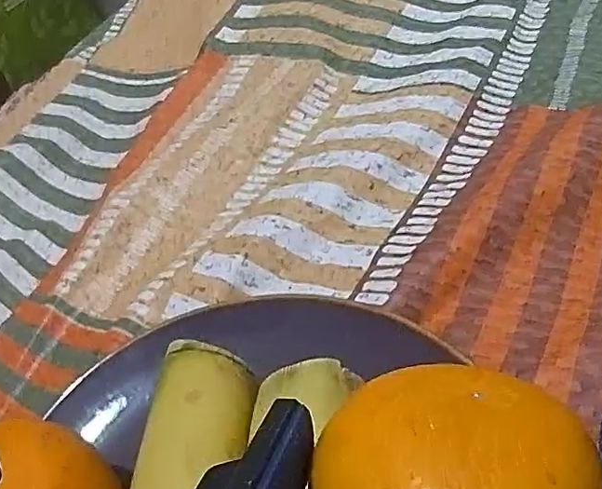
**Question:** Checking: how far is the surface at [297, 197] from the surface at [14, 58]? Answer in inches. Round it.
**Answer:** My estimate is 53 in.

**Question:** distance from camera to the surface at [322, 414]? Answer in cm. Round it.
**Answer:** It's roughly 15 cm from the lens.

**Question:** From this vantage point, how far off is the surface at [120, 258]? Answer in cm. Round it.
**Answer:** Its depth is about 28 cm.

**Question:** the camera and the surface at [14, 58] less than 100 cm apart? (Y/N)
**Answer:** N.

